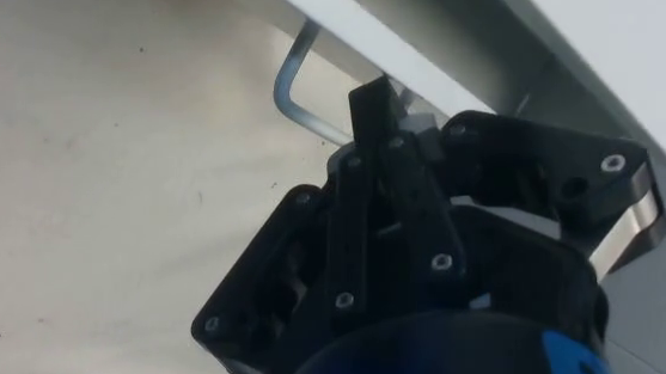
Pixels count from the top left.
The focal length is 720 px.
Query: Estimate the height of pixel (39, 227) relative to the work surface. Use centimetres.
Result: 0.0 centimetres
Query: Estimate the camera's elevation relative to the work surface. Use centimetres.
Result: 51.4 centimetres
